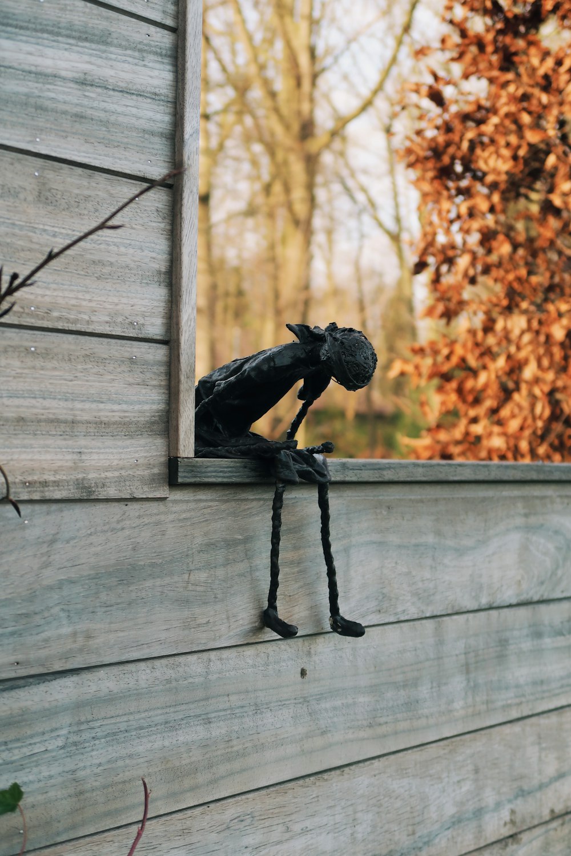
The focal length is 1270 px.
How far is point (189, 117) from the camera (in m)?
1.440
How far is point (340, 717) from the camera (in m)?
1.637
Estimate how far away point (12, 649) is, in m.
1.315
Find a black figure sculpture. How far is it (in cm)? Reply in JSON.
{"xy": [288, 462], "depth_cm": 149.9}
